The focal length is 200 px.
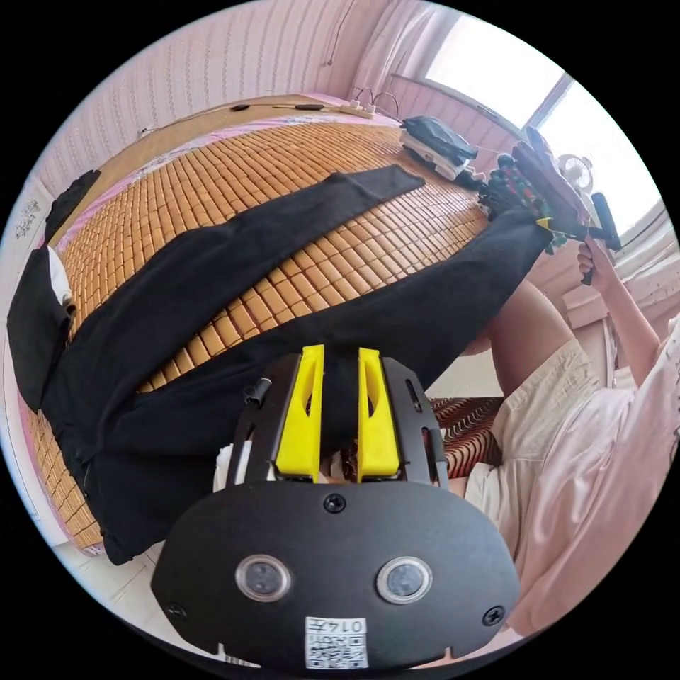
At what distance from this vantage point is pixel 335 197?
1.030 feet

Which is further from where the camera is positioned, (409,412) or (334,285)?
(334,285)

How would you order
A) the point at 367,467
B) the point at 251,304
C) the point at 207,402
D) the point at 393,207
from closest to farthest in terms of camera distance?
the point at 367,467
the point at 207,402
the point at 251,304
the point at 393,207

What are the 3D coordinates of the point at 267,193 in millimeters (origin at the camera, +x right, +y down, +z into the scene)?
(-144, -296, 303)

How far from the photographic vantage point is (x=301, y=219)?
283 mm

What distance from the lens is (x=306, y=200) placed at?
0.298 m

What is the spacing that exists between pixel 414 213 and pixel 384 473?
470mm

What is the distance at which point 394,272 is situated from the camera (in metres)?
0.297

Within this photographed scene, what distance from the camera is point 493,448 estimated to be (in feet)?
0.822

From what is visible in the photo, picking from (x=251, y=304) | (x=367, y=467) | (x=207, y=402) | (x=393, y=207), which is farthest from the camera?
(x=393, y=207)

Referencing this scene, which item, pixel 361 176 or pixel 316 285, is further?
pixel 361 176

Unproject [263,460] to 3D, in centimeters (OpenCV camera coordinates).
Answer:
(-2.7, 3.9, 5.9)

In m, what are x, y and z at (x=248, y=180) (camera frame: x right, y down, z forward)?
(-0.199, -0.355, 0.307)

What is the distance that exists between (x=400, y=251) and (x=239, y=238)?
0.262 meters

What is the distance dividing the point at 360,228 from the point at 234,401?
0.328m

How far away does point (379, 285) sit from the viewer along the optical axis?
285mm

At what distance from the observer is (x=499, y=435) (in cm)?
23.8

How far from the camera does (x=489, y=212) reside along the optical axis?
440 millimetres

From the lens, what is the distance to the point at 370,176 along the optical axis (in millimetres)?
364

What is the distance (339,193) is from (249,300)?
27.5cm

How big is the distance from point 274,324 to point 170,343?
0.145m

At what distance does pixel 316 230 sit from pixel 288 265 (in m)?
0.080

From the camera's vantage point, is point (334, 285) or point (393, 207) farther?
point (393, 207)
